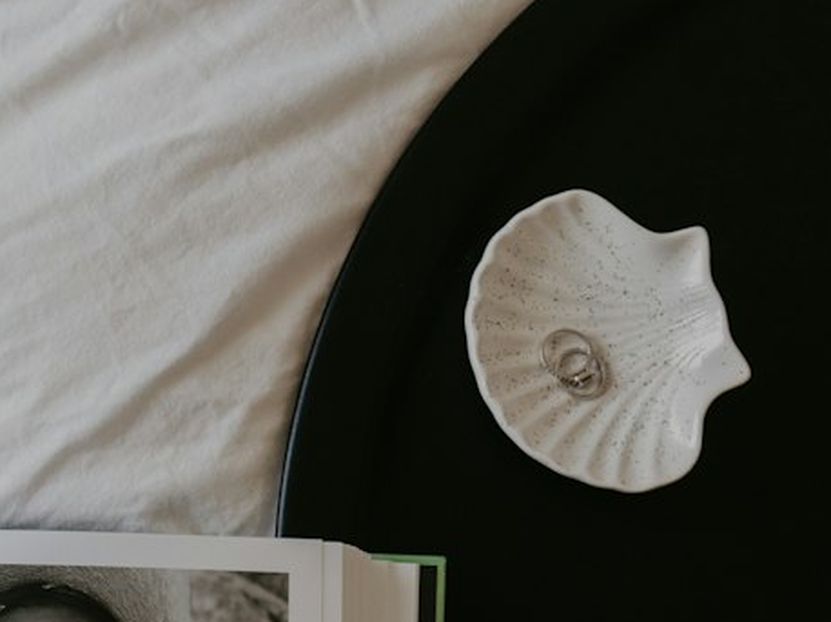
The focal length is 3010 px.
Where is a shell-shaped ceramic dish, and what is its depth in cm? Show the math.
Location: (599, 341)
Edge pixels: (528, 207), (672, 479)
Span in pixels = sqrt((672 - 528)^2 + (479 - 207)^2) = 308 px
Real span: about 12.0 cm
Depth = focal length * real span / span in pixels = 3010 * 12.0 / 308 = 117.3 cm
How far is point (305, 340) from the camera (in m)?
1.19
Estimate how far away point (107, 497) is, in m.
1.17
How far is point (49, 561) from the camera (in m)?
1.15
